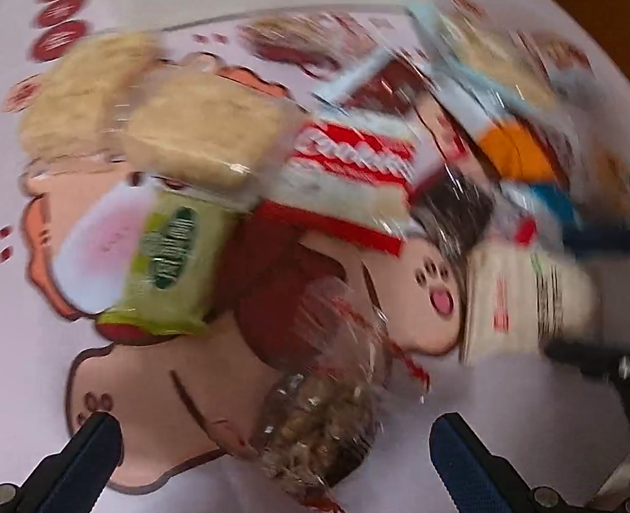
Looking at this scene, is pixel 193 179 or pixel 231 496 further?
pixel 193 179

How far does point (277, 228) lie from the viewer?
0.582 ft

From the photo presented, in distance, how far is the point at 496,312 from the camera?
0.548 feet

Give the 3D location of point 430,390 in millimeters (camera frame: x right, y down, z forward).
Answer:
(56, 61, 161)

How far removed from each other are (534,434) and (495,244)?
0.106m

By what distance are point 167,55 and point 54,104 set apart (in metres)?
0.093

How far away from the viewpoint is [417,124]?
8.94 inches

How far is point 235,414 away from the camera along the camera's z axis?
14.1cm

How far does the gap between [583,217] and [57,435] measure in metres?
0.329

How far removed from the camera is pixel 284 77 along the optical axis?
222mm

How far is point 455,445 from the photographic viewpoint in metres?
0.090

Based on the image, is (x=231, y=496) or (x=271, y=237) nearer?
(x=231, y=496)

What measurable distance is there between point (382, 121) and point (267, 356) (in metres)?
0.136

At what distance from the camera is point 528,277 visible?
0.176 meters

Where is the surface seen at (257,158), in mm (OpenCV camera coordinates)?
(-25, -44, 162)

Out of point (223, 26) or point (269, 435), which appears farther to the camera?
point (223, 26)

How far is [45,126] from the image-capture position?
0.149 metres

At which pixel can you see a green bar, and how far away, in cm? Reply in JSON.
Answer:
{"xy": [171, 264], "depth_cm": 14.4}
